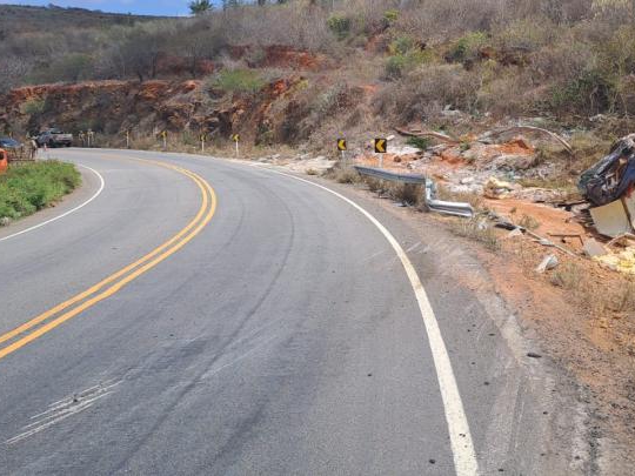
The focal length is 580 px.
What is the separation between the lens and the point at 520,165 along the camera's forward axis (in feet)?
62.0

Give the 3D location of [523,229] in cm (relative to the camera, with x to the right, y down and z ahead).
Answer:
(407, -16, 1097)

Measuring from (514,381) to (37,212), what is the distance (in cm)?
1670

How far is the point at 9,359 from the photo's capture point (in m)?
5.36

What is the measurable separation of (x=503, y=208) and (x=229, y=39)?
154ft

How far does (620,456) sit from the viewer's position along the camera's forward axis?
3312 millimetres

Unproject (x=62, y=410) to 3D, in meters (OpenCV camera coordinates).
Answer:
(-1.77, 1.22, 4.31)

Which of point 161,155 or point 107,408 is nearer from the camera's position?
point 107,408

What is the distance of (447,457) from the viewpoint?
3.42 meters

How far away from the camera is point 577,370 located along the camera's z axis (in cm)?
458

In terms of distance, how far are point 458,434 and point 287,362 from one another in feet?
5.85

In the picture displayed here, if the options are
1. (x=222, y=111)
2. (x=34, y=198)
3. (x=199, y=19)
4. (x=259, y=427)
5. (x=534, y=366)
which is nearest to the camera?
(x=259, y=427)

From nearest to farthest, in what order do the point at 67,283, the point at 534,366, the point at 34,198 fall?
1. the point at 534,366
2. the point at 67,283
3. the point at 34,198

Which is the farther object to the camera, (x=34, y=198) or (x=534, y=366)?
(x=34, y=198)

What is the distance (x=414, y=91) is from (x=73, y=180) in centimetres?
1729

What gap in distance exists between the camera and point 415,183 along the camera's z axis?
15354mm

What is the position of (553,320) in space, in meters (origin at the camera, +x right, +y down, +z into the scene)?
(2.50, 0.87, 5.88)

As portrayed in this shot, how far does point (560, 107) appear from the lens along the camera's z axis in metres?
23.0

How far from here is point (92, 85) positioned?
57.6m

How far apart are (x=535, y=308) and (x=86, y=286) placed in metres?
5.66

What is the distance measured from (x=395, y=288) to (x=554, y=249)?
158 inches

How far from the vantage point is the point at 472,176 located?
1963 centimetres

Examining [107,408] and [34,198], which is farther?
[34,198]
